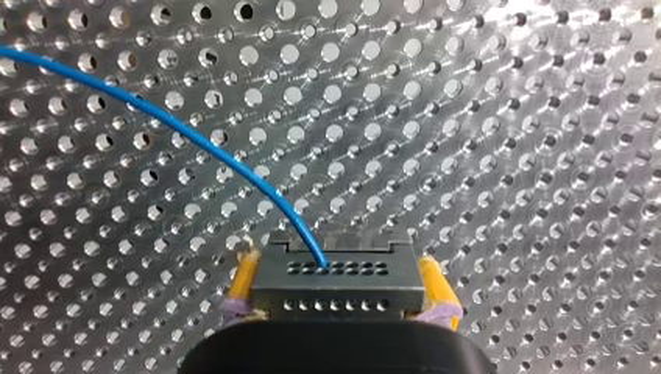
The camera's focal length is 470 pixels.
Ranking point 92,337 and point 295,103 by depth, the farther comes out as point 92,337.
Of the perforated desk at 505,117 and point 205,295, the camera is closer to the perforated desk at 505,117.
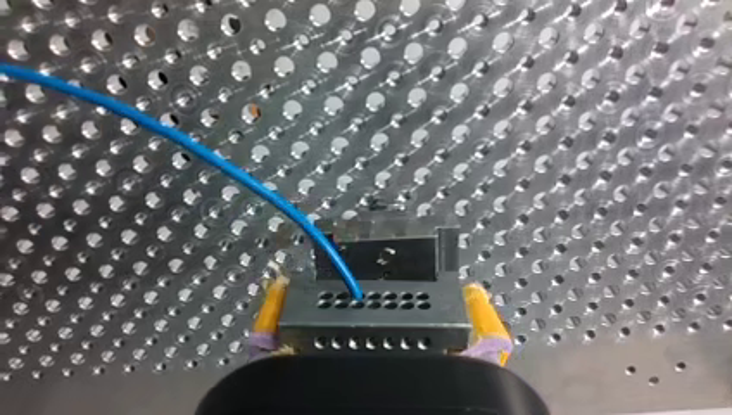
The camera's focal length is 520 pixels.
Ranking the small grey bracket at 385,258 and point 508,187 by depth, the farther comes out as point 508,187.
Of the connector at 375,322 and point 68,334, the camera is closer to the connector at 375,322.
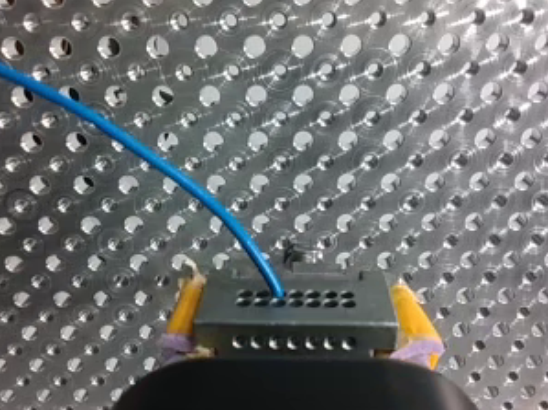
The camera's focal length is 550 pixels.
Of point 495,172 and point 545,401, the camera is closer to point 495,172.
